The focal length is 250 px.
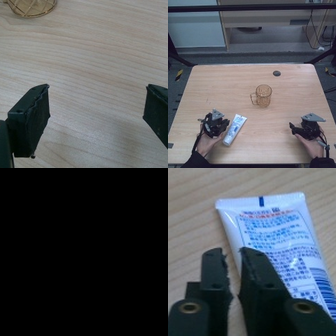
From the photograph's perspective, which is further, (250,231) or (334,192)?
(334,192)

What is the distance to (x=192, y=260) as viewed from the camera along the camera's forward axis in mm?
150

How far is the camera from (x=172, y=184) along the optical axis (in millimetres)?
175

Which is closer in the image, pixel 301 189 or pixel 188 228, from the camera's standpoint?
pixel 188 228

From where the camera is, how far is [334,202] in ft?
0.633

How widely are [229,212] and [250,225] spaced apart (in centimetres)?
1.8

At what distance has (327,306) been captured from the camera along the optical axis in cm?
11.1

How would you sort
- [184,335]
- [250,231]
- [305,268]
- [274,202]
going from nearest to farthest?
[184,335], [305,268], [250,231], [274,202]

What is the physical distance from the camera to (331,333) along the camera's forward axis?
0.065m

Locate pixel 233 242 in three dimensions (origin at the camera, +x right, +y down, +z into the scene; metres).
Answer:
(-0.012, -0.006, 0.151)

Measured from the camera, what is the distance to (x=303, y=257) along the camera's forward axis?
0.447 ft

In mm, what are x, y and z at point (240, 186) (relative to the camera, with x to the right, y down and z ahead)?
(-9, -48, 185)

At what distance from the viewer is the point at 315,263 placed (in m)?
0.136

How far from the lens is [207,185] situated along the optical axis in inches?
7.09

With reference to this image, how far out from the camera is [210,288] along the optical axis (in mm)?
78

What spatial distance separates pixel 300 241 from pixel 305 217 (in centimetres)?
2.5

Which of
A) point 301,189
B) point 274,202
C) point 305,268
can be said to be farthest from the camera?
point 301,189

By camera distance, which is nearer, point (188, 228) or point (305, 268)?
point (305, 268)

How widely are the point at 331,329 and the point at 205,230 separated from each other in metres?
0.114

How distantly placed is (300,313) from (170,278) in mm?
93

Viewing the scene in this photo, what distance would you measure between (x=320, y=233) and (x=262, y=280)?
4.16 inches

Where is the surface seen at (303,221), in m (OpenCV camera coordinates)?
(0.030, -0.019, 0.160)
